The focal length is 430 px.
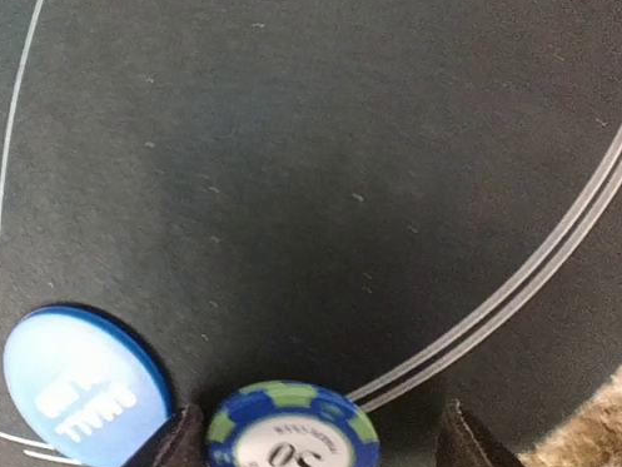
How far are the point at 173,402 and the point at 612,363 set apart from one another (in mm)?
121

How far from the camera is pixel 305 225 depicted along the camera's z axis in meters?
0.088

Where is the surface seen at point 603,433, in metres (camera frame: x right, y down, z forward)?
(0.096, 0.068, 0.109)

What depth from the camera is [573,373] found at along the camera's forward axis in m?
0.100

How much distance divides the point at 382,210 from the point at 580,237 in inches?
2.01

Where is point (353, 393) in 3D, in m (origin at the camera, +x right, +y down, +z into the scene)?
(0.010, 0.038, 0.098)

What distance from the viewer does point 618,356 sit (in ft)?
0.327

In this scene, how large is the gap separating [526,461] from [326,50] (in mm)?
128

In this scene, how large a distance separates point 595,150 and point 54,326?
13.6 cm

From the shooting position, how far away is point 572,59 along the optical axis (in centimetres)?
8.0

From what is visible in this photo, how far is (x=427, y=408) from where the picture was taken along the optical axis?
0.099 meters

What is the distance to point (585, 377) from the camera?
101 mm

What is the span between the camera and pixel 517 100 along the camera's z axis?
0.082 meters

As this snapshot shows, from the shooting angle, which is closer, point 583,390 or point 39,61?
point 39,61

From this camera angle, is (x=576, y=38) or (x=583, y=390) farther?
(x=583, y=390)

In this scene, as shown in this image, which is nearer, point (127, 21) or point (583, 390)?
point (127, 21)

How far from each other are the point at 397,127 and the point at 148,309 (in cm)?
6.7

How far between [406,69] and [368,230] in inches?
1.34

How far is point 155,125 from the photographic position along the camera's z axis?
3.22 inches

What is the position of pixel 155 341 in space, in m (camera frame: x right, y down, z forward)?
(-0.036, 0.025, 0.093)

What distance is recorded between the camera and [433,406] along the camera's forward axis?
99mm
